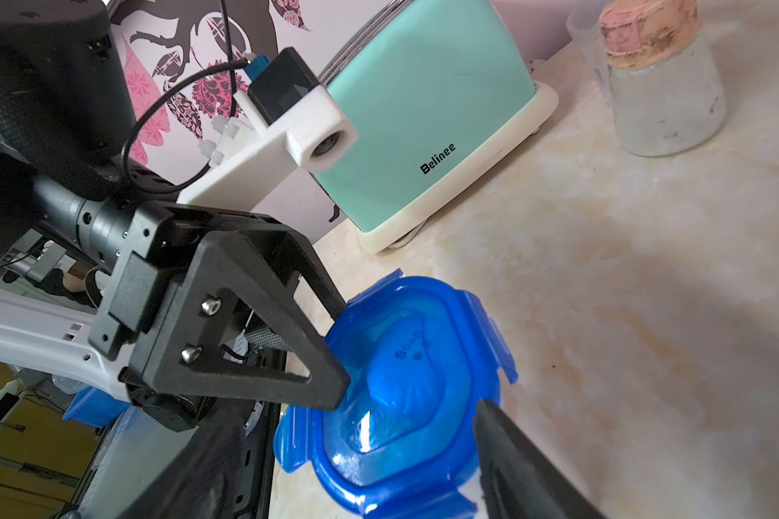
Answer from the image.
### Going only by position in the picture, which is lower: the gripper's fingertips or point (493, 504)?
Point (493, 504).

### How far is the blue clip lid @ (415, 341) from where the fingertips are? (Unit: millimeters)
~49 millimeters.

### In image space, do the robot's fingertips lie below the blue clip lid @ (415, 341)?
Yes.

